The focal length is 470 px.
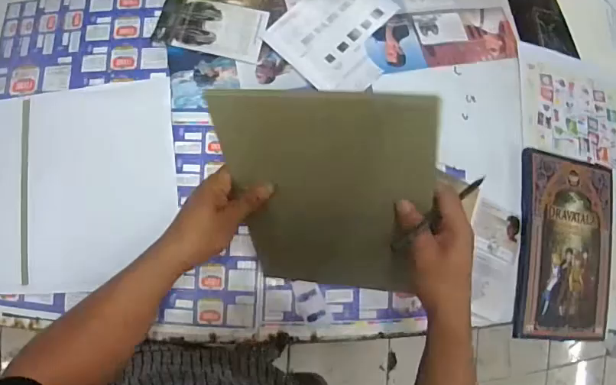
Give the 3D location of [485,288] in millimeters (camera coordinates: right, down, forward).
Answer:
(272, 143, 666)

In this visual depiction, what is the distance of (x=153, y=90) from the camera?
26.84 inches

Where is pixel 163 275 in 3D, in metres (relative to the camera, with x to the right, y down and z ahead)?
(-0.136, 0.081, 0.433)

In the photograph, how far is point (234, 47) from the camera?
708 mm

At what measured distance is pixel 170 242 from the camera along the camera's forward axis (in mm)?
446

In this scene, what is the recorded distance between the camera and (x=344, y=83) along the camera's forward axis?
28.12 inches

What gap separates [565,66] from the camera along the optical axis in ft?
2.575

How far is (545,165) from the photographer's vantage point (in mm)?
705

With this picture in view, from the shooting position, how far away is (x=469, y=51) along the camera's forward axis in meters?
0.764

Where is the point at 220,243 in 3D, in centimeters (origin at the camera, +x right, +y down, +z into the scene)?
(-8.6, 5.1, 46.2)

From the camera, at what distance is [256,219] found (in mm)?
530

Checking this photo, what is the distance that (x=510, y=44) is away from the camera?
2.555 ft

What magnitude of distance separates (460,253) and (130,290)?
30.8 centimetres

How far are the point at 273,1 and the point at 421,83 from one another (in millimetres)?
277
